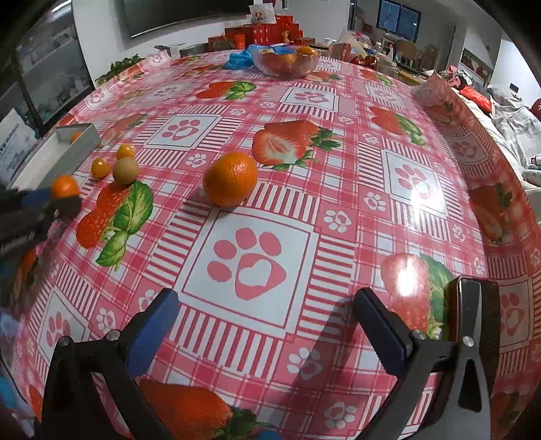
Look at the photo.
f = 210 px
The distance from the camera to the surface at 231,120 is 20.8 centimetres.
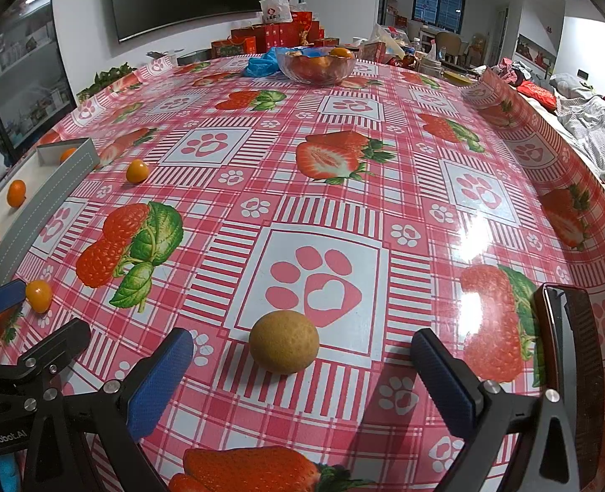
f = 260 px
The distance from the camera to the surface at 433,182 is 18.7 centimetres.
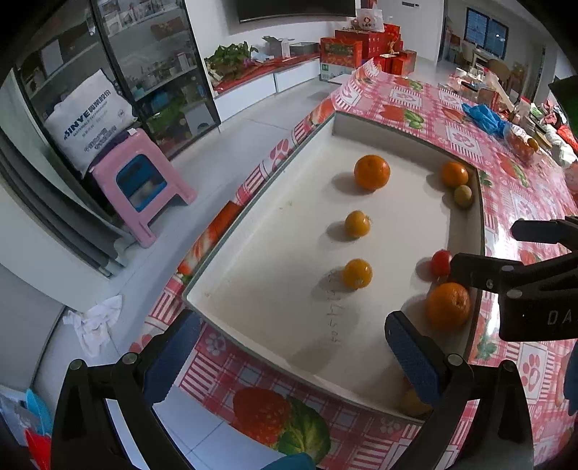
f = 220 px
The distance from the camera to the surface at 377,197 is 22.3 centimetres.
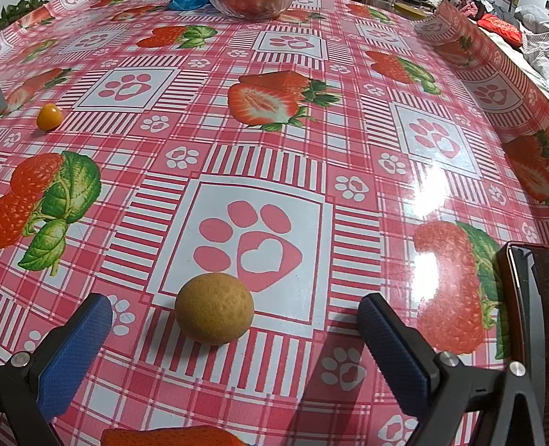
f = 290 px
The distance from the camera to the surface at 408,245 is 14.2 centimetres.
